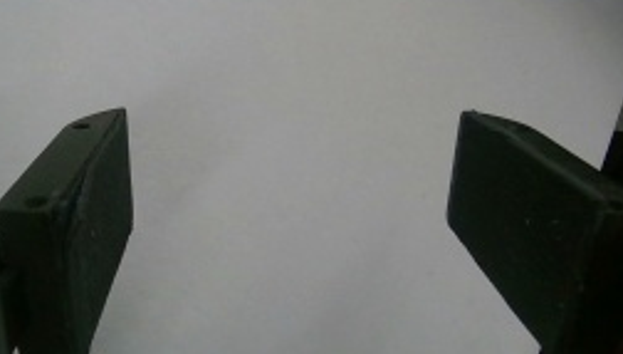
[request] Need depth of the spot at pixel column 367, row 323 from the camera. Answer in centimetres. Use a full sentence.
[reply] From the viewpoint of this photo, the spot at pixel column 367, row 323 is 18.2 centimetres away.
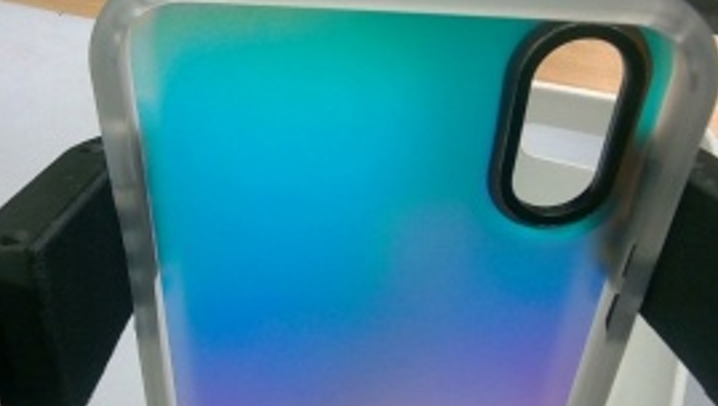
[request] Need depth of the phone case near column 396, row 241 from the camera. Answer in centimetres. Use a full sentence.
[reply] From the viewpoint of this photo, the phone case near column 396, row 241 is 8.7 centimetres away.
